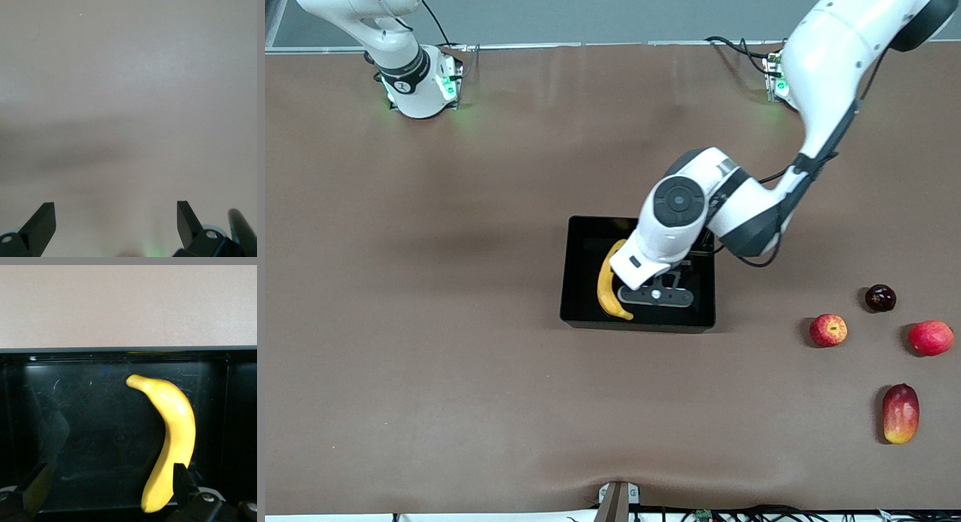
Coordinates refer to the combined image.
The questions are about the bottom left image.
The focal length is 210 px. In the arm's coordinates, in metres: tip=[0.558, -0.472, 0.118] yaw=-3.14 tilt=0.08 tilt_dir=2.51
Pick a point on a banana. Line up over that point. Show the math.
Banana: pixel (173, 436)
Going straight down, the gripper lands at: (111, 428)
Gap right in the image ≈ 0.077 m
Gap up in the image ≈ -0.002 m
Image right, in the arm's axes = (cos(yaw), sin(yaw)) = (cos(-3.14), sin(-3.14)) = (-1.000, -0.002)
Image up, in the arm's axes = (-sin(yaw), cos(yaw)) = (0.002, -1.000)
Move = gap right * image right + gap up * image up = 0.077 * (-1.000, -0.002) + (-0.002) * (0.002, -1.000) = (-0.077, 0.002) m
Target = tip + move = (0.558, -0.472) + (-0.077, 0.002) = (0.481, -0.470) m
Distance to move = sqrt((-0.077)^2 + 0.002^2) = 0.077 m
Lined up already (within 0.02 m)? 0.077 >= 0.02, so no
